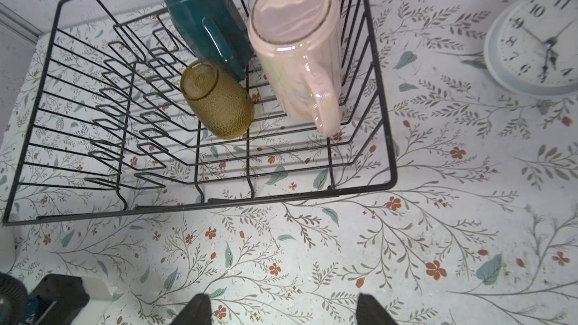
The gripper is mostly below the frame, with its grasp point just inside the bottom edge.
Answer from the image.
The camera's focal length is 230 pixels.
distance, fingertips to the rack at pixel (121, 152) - 421 millimetres
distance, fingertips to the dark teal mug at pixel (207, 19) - 296 millimetres
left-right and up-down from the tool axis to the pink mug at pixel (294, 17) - 7 millimetres right, 113 millimetres up
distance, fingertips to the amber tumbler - 232 millimetres
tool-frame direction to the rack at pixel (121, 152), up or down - down
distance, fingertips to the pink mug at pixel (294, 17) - 209 millimetres
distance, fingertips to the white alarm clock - 321 millimetres
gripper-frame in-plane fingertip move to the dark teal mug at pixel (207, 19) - 92 millimetres left, 120 millimetres up
